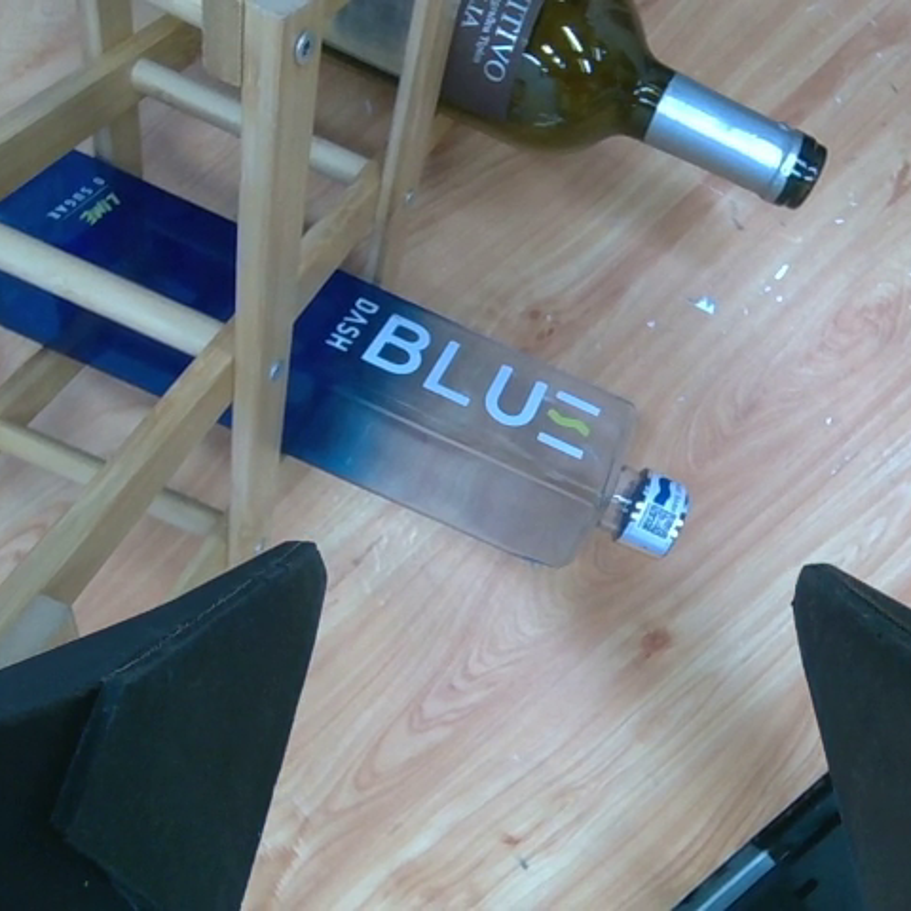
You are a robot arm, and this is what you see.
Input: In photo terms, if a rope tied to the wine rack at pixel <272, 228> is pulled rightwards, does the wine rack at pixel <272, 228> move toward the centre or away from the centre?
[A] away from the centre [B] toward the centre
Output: B
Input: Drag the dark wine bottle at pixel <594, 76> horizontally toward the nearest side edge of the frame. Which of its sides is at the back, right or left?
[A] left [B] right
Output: A
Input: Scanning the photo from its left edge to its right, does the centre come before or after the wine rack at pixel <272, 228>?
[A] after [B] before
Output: A
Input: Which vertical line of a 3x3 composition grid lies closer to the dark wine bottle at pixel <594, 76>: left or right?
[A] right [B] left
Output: A
